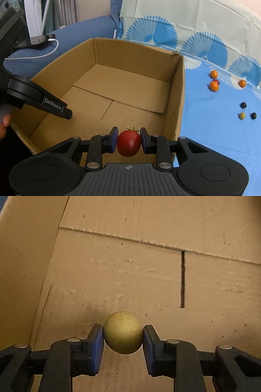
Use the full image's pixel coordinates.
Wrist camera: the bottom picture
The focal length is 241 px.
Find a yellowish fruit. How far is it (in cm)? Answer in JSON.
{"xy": [123, 331], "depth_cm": 13.2}
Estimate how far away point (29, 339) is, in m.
0.188
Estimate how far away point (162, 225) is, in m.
0.262
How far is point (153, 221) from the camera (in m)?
0.262
